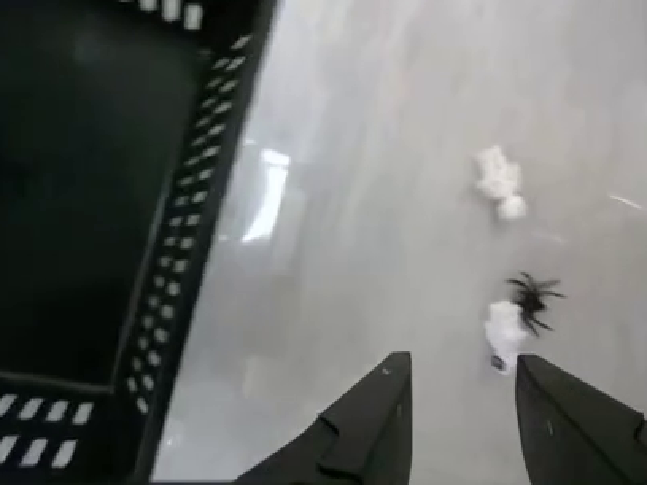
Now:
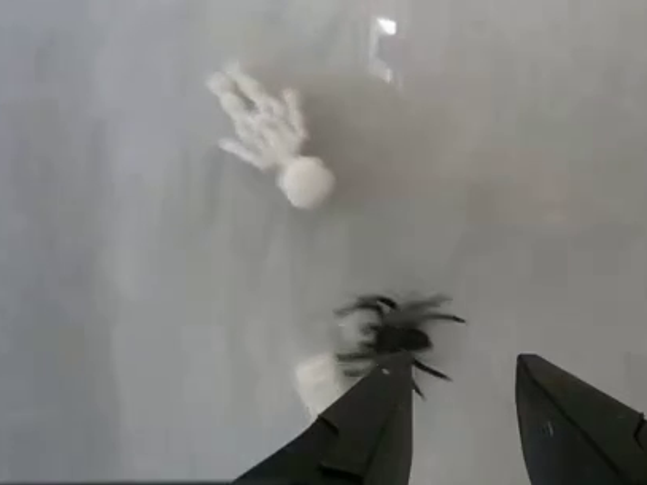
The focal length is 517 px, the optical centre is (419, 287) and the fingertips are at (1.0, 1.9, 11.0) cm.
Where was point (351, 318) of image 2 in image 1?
[511, 285]
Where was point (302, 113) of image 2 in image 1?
[521, 175]
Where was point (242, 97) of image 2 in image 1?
[496, 163]
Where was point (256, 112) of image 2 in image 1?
[500, 171]
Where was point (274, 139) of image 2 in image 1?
[505, 184]
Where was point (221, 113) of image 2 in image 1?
[479, 169]
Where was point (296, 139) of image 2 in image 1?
[515, 186]
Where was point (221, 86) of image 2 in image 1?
[488, 156]
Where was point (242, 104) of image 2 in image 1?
[495, 166]
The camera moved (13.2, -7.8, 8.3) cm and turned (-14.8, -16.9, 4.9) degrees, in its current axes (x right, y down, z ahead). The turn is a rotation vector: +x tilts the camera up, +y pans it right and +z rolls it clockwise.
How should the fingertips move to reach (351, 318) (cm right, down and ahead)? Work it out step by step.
Same point in image 1: (511, 285)
Lens distortion: small
Without the rotation = (511, 285) rotated by (14.8, 16.9, -4.9) degrees = (684, 123)
Disparity in x = 684 − 351 = 333 px
Pixels from centre = 684 − 419 = 265 px
Depth = (focal length × move right − pixels from centre × move ahead) ÷ disparity = (517 × 13.2 − 265 × 8.3) ÷ 333 = (6824.4 − 2199.5) ÷ 333 = 4624.9 ÷ 333 = 13.9 cm
Right of the camera = (x − centre x) × depth ÷ focal length = (351 − 419) × 13.9 ÷ 517 = -1.8 cm
Down from the camera = (y − centre y) × depth ÷ focal length = (318 − 287) × 13.9 ÷ 517 = 0.8 cm
From the fingertips = (right, down, depth) − fingertips = (-1.8, 0.8, 13.9) − (1.0, 1.9, 11.0) = (-2.8, -1.1, 2.9) cm
Between the fingers? no
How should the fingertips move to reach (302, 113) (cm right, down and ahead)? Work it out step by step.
Same point in image 1: (521, 175)
Lens distortion: small
Without the rotation = (521, 175) rotated by (14.8, 16.9, -4.9) degrees = (697, -19)
Disparity in x = 697 − 302 = 395 px
Pixels from centre = 697 − 419 = 278 px
Depth = (focal length × move right − pixels from centre × move ahead) ÷ disparity = (517 × 13.2 − 278 × 8.3) ÷ 395 = (6824.4 − 2307.4) ÷ 395 = 4517 ÷ 395 = 11.4 cm
Right of the camera = (x − centre x) × depth ÷ focal length = (302 − 419) × 11.4 ÷ 517 = -2.6 cm
Down from the camera = (y − centre y) × depth ÷ focal length = (113 − 287) × 11.4 ÷ 517 = -3.8 cm
From the fingertips = (right, down, depth) − fingertips = (-2.6, -3.8, 11.4) − (1.0, 1.9, 11.0) = (-3.6, -5.7, 0.4) cm
Between the fingers? no
